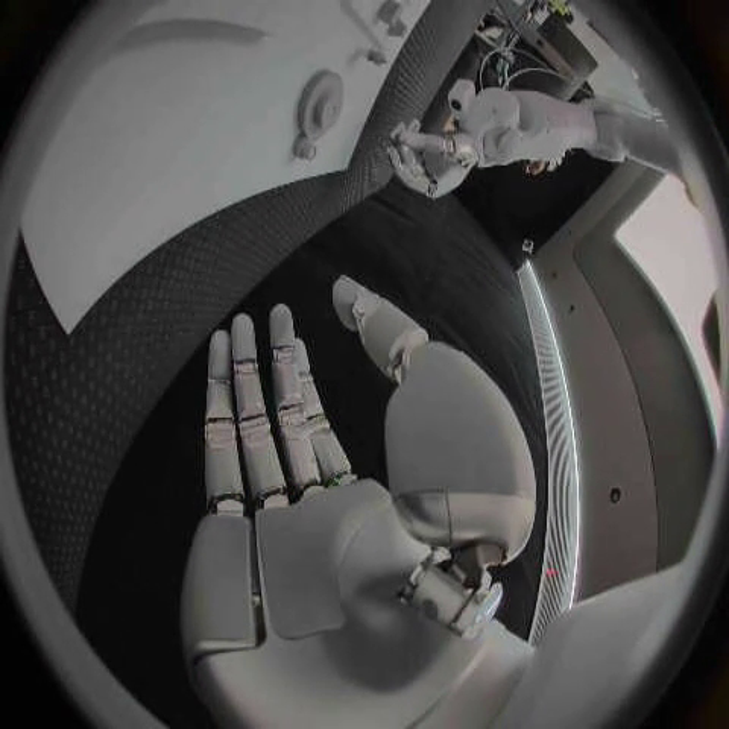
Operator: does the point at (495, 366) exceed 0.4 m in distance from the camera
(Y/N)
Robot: Y
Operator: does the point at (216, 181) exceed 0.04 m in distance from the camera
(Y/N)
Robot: Y
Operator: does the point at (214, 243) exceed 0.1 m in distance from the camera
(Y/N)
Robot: Y
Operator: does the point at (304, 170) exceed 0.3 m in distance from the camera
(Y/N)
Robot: N
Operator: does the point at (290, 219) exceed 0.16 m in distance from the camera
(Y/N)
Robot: Y
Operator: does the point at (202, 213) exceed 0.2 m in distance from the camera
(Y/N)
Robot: N
